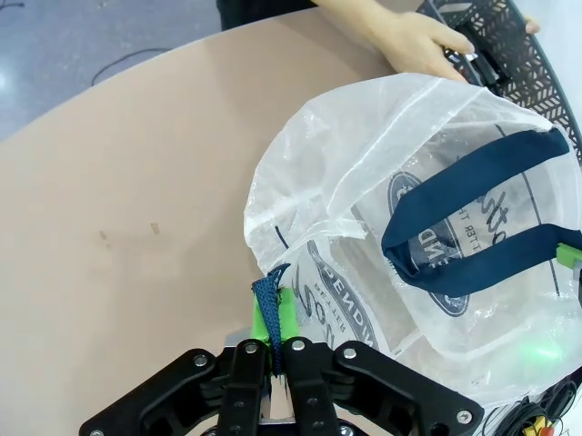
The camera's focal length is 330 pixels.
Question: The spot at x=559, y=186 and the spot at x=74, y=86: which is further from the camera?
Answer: spot at x=74, y=86

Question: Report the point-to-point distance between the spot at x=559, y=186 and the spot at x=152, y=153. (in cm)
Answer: 38.4

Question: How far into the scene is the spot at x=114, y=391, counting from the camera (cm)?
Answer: 29.8

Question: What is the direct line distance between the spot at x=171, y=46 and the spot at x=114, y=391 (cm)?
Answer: 132.5

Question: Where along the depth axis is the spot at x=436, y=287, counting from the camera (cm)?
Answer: 24.6

